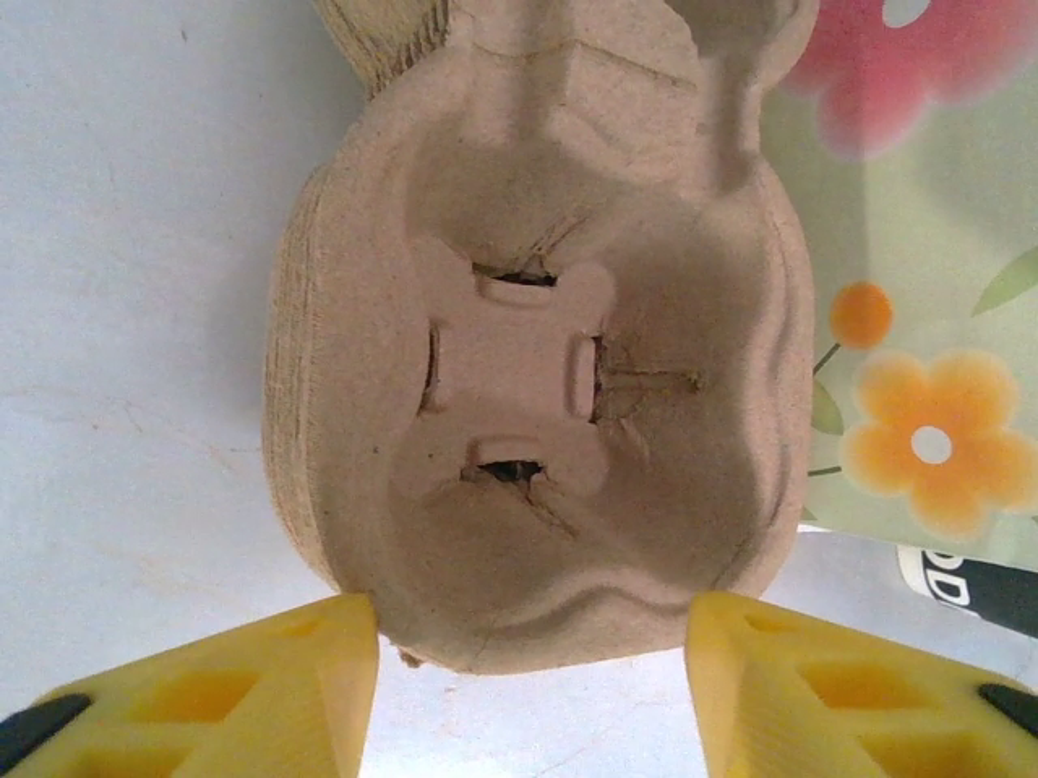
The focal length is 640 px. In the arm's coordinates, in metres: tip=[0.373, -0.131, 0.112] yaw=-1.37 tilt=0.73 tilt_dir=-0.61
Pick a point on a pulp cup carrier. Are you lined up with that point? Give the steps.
Pulp cup carrier: at (536, 357)
Spot straight below the gripper: (489, 604)
Gap right in the image ≈ 0.032 m
Gap up in the image ≈ 0.043 m
Image right, in the arm's axes = (cos(yaw), sin(yaw)) = (cos(-1.37), sin(-1.37)) = (0.199, -0.980)
Image up, in the arm's axes = (-sin(yaw), cos(yaw)) = (0.980, 0.199)
Move = gap right × image right + gap up × image up = 0.032 × (0.199, -0.980) + 0.043 × (0.980, 0.199) = (0.049, -0.023) m
Goal = tip + move = (0.373, -0.131) + (0.049, -0.023) = (0.422, -0.154) m
Length of the move = √(0.049² + (-0.023)²) = 0.054 m
Lined up (within 0.02 m)? 0.054 ≥ 0.02, so no
